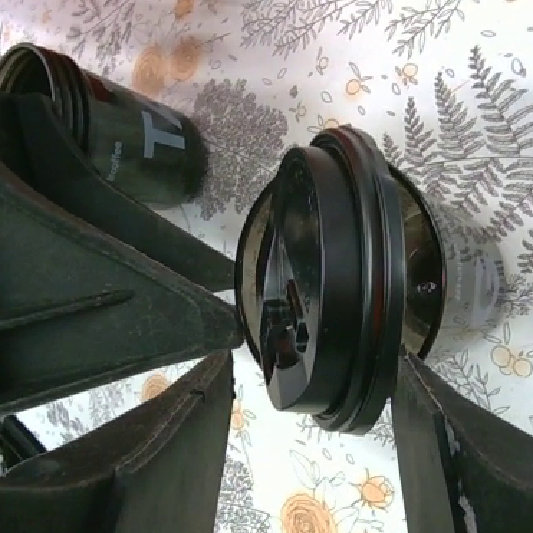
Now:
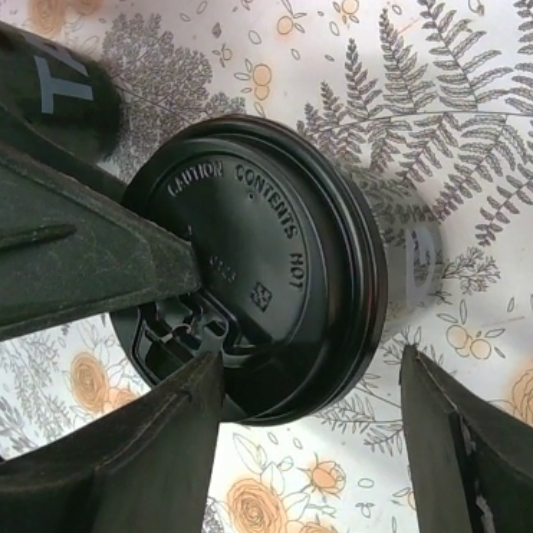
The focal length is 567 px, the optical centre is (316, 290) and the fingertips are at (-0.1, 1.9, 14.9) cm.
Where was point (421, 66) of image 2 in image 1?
[471, 119]
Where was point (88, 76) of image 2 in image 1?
[182, 129]
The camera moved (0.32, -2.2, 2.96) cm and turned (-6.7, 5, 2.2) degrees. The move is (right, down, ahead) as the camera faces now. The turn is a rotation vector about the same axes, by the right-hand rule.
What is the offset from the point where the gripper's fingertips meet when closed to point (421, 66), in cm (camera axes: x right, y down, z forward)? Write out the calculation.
In image 1: (471, 119)
Lens distortion: small
With the camera's turn undone = (471, 119) rotated by (6.7, -5, -2.2) degrees = (416, 43)
Shift in y = 43 - 66 = -23 px
Pixels from centre = 43 - 290 = -247 px
Depth = (focal length * move down - pixels from centre * move ahead) / shift = (567 * (-2.2) - (-247) * 2.96) / (-23) = (-1247.4 - (-731.12)) / (-23) = -516.28 / (-23) = 22.4 cm
Right of the camera = (x - centre x) * depth / focal length = (421 - 316) * 22.4 / 567 = 4.1 cm
Down from the camera = (y - centre y) * depth / focal length = (66 - 290) * 22.4 / 567 = -8.8 cm
Offset = (right, down, depth) - fingertips = (4.1, -8.8, 22.4) - (-0.1, 1.9, 14.9) = (4.2, -10.7, 7.5) cm
Between the fingers? no
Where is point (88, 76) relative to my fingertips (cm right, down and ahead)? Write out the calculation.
In image 1: (182, 129)
Lens distortion: small
With the camera's turn undone = (182, 129) rotated by (6.7, -5, -2.2) degrees = (114, 56)
Shift in x = 114 - 88 = 26 px
Pixels from centre = 114 - 316 = -202 px
Depth = (focal length * move right - pixels from centre * move ahead) / shift = (567 * 0.32 - (-202) * 2.96) / 26 = (181.44 - (-597.92)) / 26 = 779.36 / 26 = 30.0 cm
Right of the camera ≈ -12.2 cm
Down from the camera ≈ -11.4 cm
Offset = (right, down, depth) - fingertips = (-12.2, -11.4, 30.0) - (-0.1, 1.9, 14.9) = (-12.1, -13.3, 15.1) cm
Between the fingers? no
